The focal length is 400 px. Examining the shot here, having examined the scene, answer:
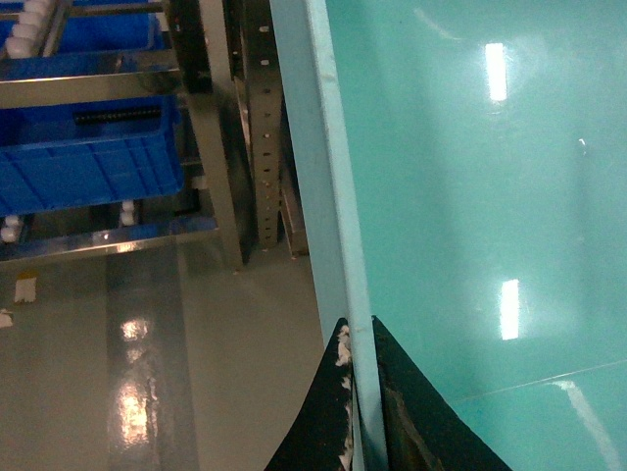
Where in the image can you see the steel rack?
(220,129)

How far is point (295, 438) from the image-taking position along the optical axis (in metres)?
0.063

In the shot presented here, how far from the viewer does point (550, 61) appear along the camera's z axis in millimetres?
204

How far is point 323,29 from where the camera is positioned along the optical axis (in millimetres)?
73

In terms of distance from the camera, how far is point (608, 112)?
0.209m

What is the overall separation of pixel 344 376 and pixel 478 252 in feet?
0.457

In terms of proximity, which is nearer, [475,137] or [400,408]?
[400,408]

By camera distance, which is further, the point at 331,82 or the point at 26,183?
the point at 26,183

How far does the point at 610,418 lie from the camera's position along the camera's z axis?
0.189 meters

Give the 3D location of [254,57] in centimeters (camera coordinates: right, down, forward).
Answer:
(-8.3, -23.7, 50.1)

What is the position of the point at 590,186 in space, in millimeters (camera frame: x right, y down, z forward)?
(140, -30, 205)

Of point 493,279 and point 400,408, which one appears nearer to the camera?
point 400,408

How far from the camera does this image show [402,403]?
7.0 centimetres

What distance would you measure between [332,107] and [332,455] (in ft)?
0.190

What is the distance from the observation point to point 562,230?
200 millimetres

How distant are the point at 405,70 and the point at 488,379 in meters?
0.152

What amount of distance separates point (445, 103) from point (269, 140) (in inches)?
21.92

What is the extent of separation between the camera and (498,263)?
0.192 meters
